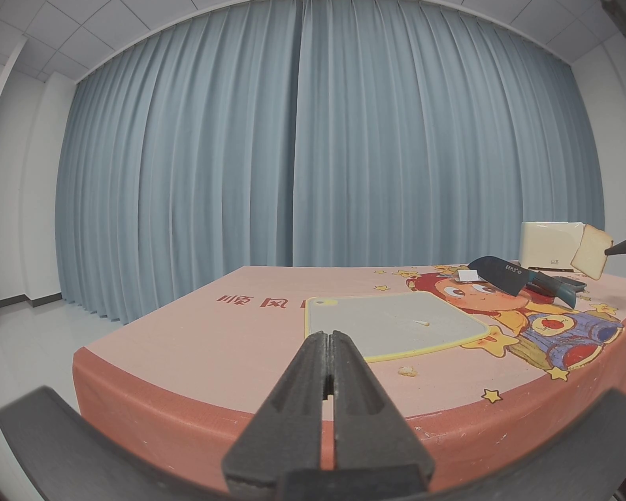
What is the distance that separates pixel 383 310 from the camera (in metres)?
0.33

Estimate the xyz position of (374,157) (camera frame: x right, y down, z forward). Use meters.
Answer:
(0.355, -0.539, 1.081)

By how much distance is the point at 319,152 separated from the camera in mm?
1121

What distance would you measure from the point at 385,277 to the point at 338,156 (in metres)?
0.84

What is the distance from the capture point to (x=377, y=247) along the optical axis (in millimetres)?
1143

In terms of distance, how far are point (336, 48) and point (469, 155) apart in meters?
1.17

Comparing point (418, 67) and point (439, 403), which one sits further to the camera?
point (418, 67)

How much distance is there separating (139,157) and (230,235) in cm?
105.5

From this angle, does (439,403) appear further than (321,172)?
No

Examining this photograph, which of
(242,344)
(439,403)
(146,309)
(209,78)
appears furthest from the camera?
(146,309)

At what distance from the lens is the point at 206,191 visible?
1.22 meters

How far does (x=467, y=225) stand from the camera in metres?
1.09

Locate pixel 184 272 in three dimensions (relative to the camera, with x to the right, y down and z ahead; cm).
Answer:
(-88.9, 16.7, 128.8)

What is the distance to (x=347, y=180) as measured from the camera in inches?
44.94

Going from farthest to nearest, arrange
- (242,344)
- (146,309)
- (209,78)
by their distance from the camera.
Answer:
(146,309) > (209,78) > (242,344)

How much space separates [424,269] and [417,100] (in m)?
1.14

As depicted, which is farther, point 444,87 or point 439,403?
point 444,87

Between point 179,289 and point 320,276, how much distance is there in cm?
122.7

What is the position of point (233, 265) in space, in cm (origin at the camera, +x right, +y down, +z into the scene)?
(-49.3, 9.6, 123.9)

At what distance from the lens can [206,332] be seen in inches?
10.30

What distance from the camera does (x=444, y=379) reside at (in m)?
0.16

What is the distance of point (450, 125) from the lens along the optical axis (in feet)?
3.26

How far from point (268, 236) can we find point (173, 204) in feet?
2.46
